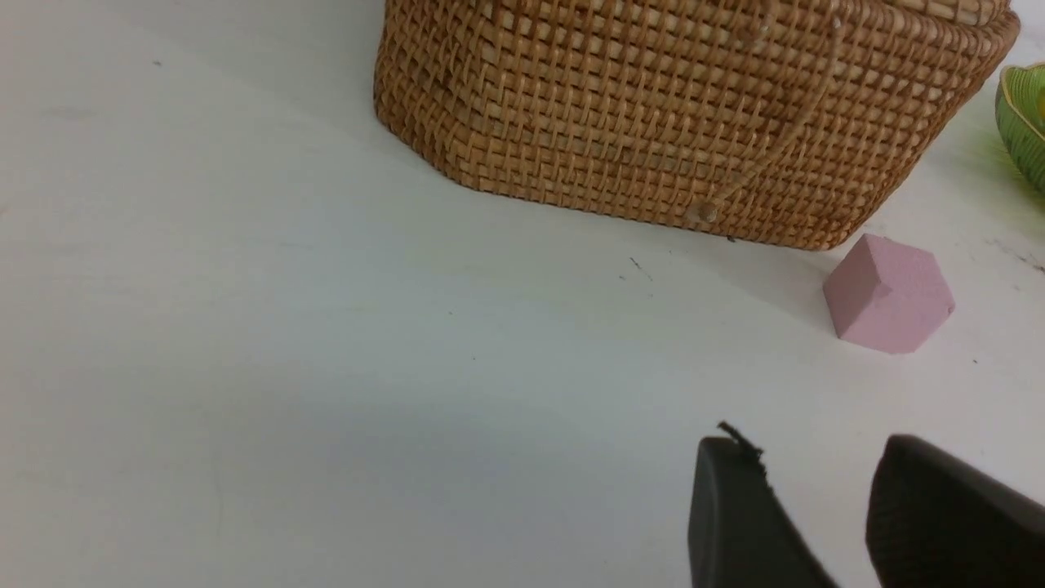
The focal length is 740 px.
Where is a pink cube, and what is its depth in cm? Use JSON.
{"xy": [888, 294], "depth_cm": 30.9}
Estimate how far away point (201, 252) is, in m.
0.257
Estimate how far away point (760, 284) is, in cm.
34.0
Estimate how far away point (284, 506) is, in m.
0.204
